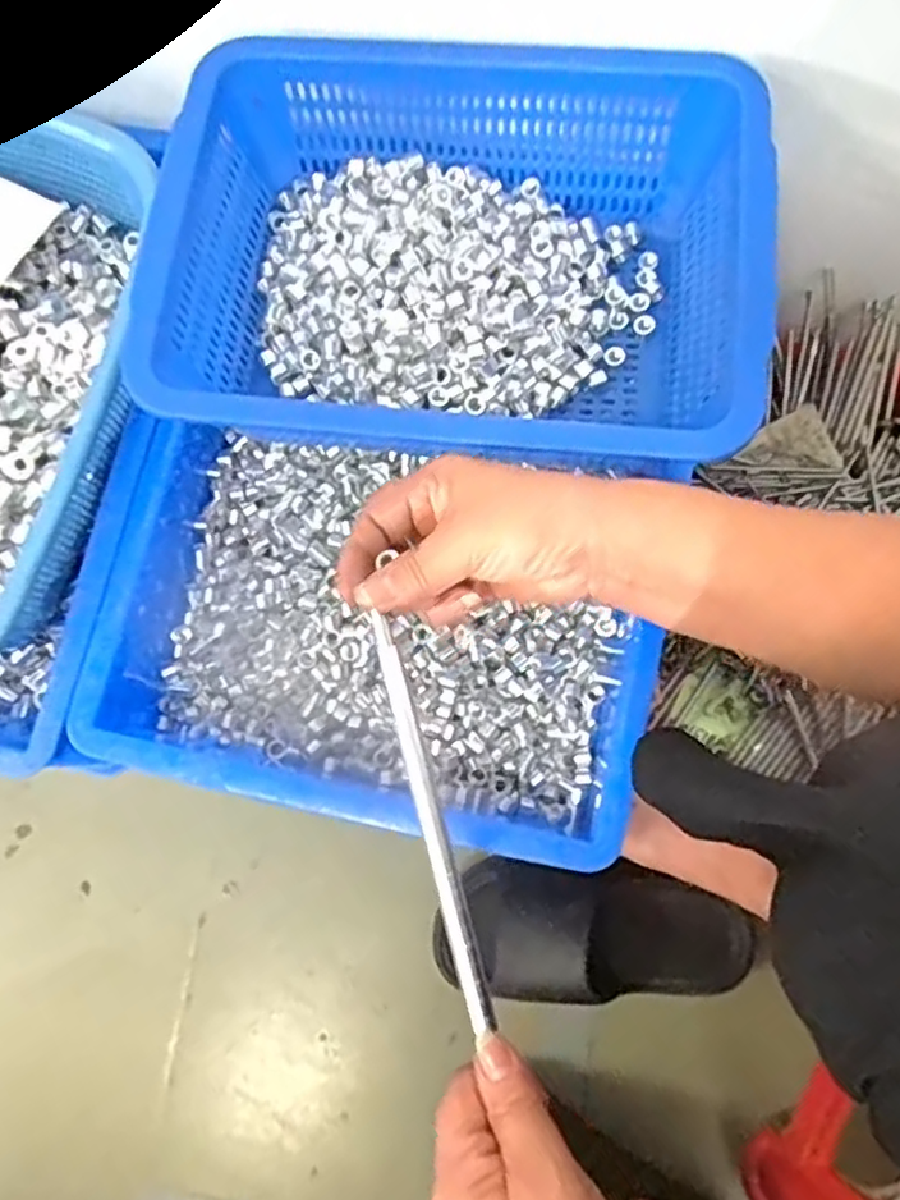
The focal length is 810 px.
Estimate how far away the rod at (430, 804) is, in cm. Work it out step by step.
Opposite edges: (375, 613), (485, 1033)
True span ≈ 19.7 cm
Span in the image = √((485 − 375)² + (1033 − 613)²) = 434 px
Depth = focal length × true span ÷ span in the image = 810 × 19.7 ÷ 434 = 36.8 cm
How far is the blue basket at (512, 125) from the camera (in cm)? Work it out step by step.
Opposite edges: (140, 244), (776, 269)
True span ≈ 35.3 cm
Span in the image = √((776 − 140)² + (269 − 244)²) = 636 px
Depth = focal length × true span ÷ span in the image = 810 × 35.3 ÷ 636 = 45.0 cm
